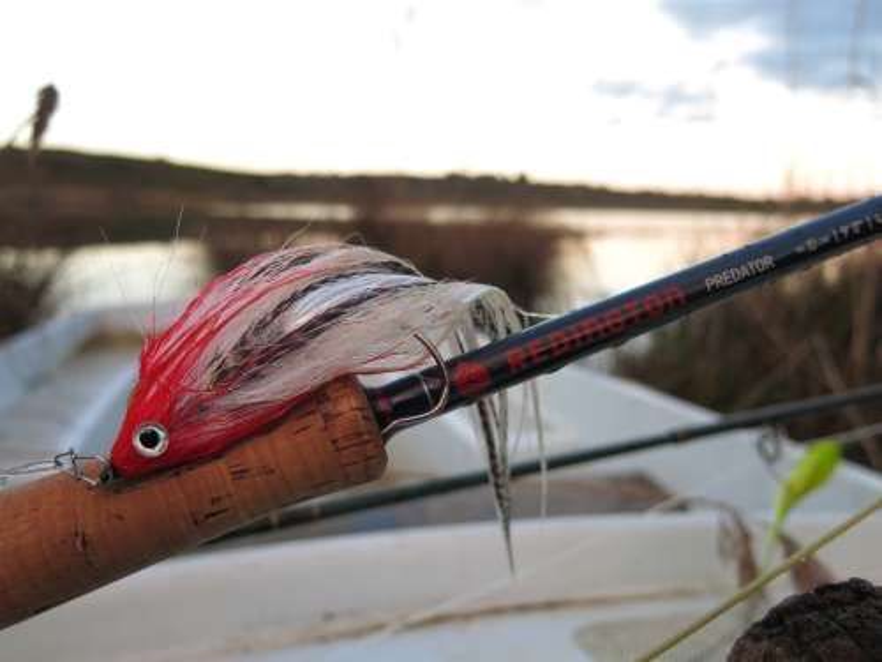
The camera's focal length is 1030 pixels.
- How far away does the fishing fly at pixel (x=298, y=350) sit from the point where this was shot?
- 246 millimeters
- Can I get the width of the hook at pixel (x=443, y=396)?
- 18 millimeters
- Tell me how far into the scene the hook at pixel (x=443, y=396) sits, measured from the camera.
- 241 millimeters
